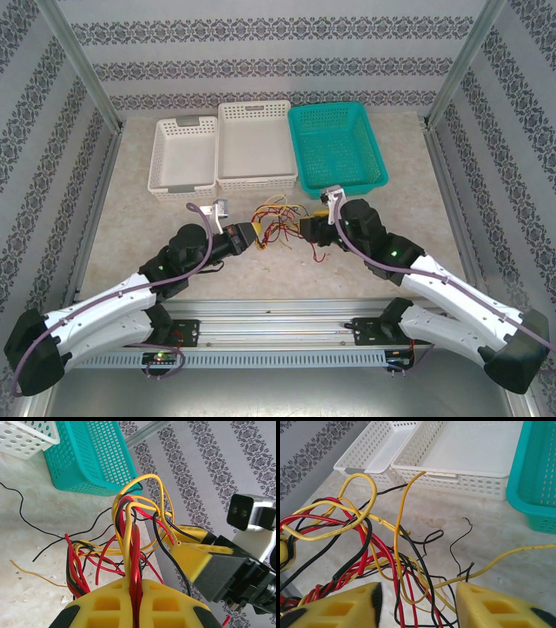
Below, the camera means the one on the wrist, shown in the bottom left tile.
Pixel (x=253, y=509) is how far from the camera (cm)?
18.8 cm.

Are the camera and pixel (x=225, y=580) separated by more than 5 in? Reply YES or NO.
YES.

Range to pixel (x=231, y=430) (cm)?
65.2 cm.

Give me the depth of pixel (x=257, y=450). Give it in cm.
61.2 cm.

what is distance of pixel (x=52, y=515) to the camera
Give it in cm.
32.4 cm.

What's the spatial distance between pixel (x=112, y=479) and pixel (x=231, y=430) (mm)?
516 mm.

